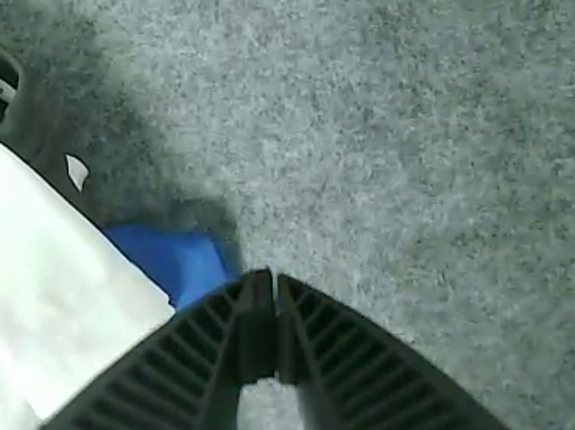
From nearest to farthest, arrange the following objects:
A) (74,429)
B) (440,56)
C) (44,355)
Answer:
(74,429)
(44,355)
(440,56)

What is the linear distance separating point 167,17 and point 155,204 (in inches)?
2.66

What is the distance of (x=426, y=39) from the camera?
0.241 metres

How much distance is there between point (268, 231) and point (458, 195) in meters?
0.070

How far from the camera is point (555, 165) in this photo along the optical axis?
24.5cm

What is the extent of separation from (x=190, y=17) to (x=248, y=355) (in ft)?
0.537

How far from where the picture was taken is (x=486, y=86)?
0.242 metres

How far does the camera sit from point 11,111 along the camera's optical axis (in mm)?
206

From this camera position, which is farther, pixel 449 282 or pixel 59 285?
pixel 449 282

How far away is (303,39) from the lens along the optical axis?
0.804 feet

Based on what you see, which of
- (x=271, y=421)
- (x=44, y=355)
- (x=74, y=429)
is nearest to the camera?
(x=74, y=429)

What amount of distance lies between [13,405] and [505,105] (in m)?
0.179

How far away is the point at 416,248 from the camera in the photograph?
255 millimetres

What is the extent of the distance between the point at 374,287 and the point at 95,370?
0.106 m

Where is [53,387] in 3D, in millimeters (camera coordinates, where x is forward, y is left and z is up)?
(187, 60, -44)

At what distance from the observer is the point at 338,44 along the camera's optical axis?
24.4 cm

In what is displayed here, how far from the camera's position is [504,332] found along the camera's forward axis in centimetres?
25.8

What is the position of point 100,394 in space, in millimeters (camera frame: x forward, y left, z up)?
(94, 24, -23)

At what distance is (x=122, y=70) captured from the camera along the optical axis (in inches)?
9.96

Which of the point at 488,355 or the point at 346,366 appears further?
the point at 488,355

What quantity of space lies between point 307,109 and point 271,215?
0.041m

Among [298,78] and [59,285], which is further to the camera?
[298,78]

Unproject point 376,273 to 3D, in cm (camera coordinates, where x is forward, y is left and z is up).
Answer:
(25.8, -3.3, -2.1)
